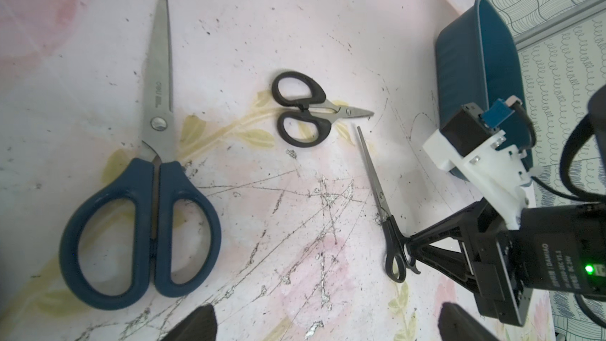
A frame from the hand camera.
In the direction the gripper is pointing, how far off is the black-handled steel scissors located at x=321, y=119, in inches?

5.9 in

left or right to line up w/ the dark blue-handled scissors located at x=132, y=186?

Left

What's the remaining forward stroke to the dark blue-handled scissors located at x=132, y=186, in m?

0.047 m

